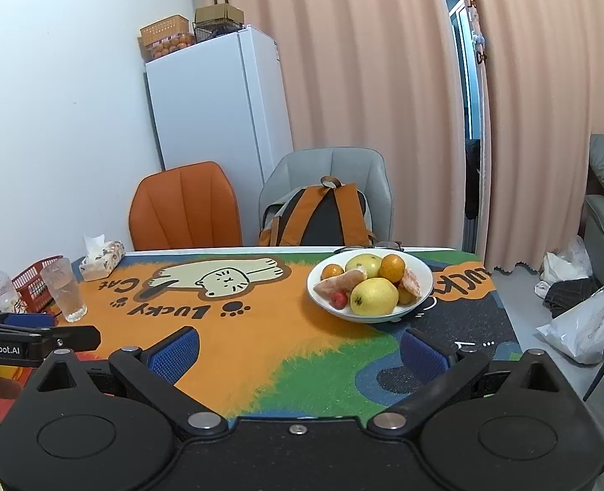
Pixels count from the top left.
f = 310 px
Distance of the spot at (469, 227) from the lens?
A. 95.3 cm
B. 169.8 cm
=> B. 169.8 cm
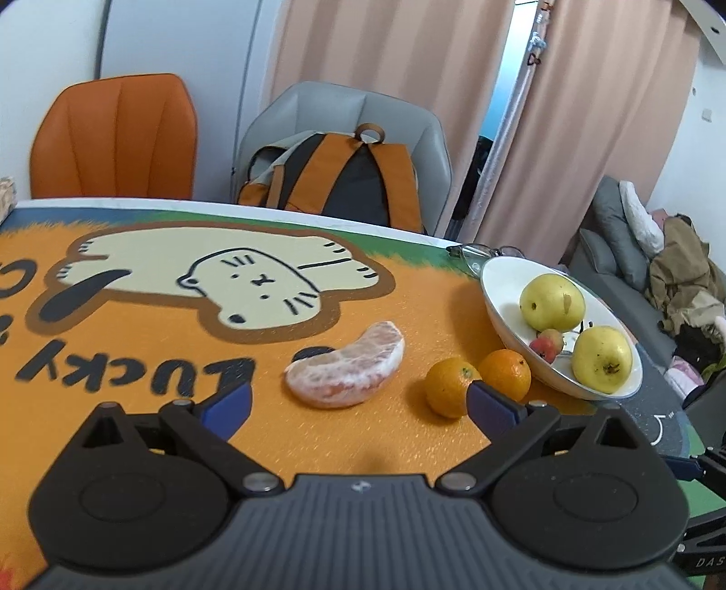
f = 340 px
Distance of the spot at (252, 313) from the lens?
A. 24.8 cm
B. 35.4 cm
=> A. 24.8 cm
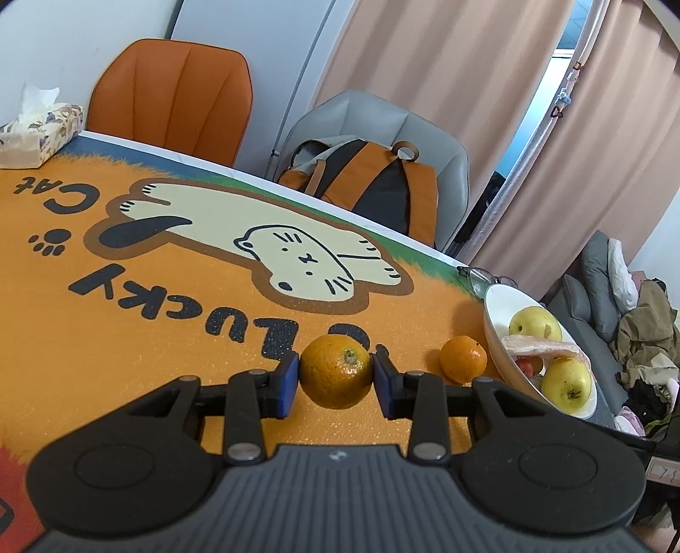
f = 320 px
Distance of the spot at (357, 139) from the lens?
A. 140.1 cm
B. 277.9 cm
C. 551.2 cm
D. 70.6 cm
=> D. 70.6 cm
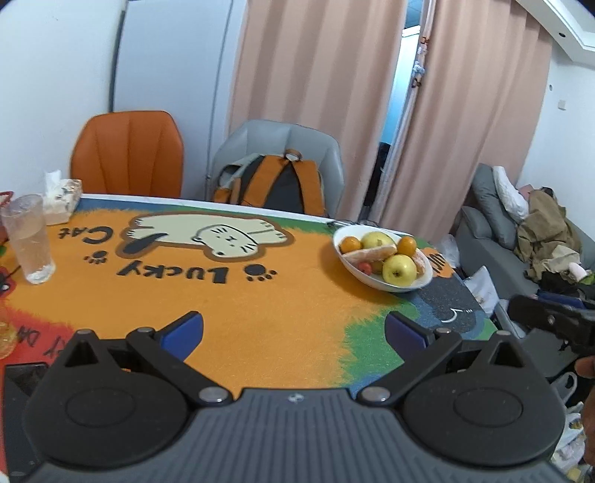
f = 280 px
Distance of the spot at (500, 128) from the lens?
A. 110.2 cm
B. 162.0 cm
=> B. 162.0 cm
